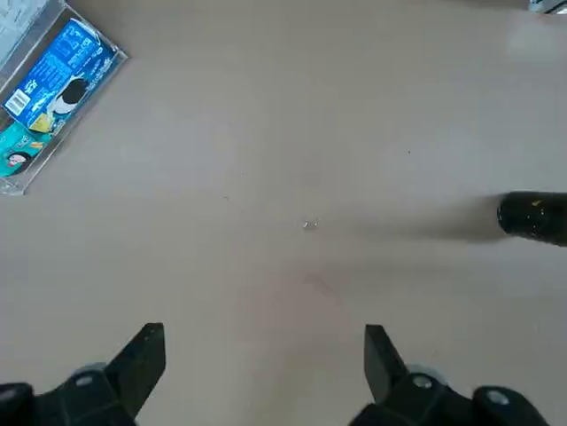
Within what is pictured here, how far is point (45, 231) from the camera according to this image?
2.008 feet

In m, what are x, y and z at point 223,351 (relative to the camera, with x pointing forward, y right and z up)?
(0.648, -0.116, -0.251)

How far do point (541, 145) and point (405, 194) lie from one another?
0.28 m

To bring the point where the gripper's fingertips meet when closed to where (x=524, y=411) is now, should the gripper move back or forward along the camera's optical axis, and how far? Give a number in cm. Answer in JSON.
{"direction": "back", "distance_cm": 7.2}

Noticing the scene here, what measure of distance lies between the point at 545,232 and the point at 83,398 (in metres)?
0.66

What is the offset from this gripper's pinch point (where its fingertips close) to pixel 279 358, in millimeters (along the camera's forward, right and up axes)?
(499, -2, -218)

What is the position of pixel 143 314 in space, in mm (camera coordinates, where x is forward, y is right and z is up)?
(634, -261, -179)

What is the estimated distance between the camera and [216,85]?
603mm

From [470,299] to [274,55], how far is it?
1.929 feet

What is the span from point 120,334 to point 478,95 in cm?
79.7

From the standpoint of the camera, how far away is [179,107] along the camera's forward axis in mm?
603

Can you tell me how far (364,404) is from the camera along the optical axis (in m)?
0.67

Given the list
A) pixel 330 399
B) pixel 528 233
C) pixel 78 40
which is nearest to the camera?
pixel 78 40

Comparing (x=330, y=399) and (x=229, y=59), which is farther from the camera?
(x=330, y=399)

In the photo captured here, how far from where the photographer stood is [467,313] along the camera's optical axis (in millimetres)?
666

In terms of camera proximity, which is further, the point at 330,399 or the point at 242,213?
the point at 330,399

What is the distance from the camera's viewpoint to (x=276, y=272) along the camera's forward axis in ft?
2.10

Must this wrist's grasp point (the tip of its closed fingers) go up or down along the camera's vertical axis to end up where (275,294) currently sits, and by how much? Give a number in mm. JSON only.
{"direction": "down", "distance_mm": 92}

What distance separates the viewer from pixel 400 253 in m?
0.65

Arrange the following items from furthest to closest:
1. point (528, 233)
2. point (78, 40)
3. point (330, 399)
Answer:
point (330, 399)
point (528, 233)
point (78, 40)

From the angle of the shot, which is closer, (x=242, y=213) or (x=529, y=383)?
(x=242, y=213)

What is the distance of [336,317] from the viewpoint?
0.65 meters

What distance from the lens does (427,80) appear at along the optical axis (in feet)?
2.04

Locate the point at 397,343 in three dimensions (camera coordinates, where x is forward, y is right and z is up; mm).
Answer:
(664, 218, -242)

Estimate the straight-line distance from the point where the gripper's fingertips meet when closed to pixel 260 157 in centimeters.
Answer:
49.0

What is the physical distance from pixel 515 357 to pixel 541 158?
39.3 centimetres

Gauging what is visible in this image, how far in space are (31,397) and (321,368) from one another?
63.0 centimetres
